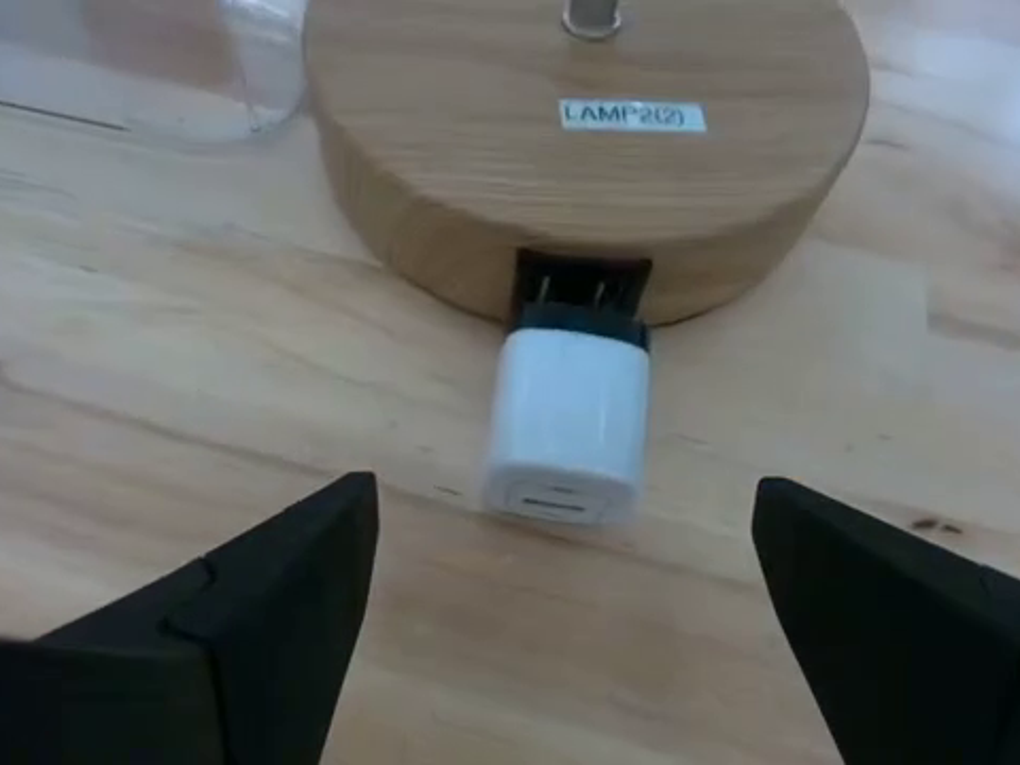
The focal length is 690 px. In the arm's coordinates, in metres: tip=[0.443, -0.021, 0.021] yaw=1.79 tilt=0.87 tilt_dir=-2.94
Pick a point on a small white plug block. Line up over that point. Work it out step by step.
Small white plug block: at (566, 426)
Going straight down, the gripper lands at: (552, 562)
Gap right in the image ≈ 0.001 m
Gap up in the image ≈ 0.018 m
Image right, in the arm's axes = (cos(yaw), sin(yaw)) = (cos(1.79), sin(1.79)) = (-0.217, 0.976)
Image up, in the arm's axes = (-sin(yaw), cos(yaw)) = (-0.976, -0.217)
Move = gap right × image right + gap up × image up = 0.001 × (-0.217, 0.976) + 0.018 × (-0.976, -0.217) = (-0.018, -0.003) m
New position = tip + move = (0.443, -0.021) + (-0.018, -0.003) = (0.425, -0.024) m
Distance to move = √((-0.018)² + (-0.003)²) = 0.018 m
Already lined up (within 0.02 m)? 0.018 < 0.02, so yes
